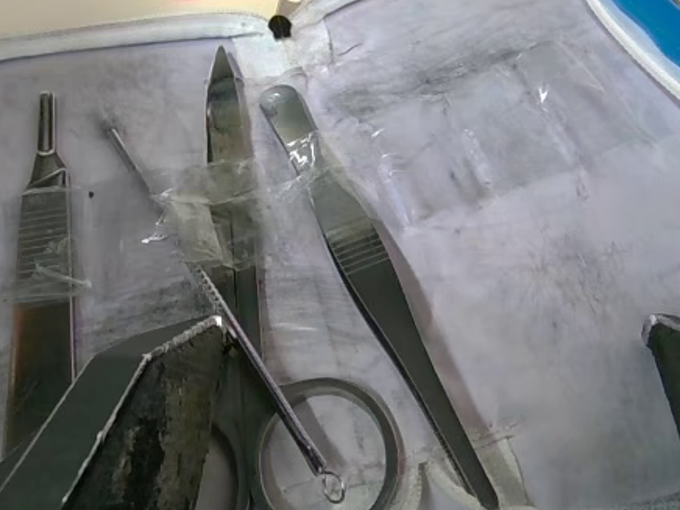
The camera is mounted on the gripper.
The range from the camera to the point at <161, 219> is 13 cm.
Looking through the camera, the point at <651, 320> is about 10 cm away.
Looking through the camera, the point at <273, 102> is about 15 cm away.
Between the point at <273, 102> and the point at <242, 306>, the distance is 6 cm.
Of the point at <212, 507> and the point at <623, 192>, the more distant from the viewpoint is the point at <623, 192>.
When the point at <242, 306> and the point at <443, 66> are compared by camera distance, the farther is the point at <443, 66>.
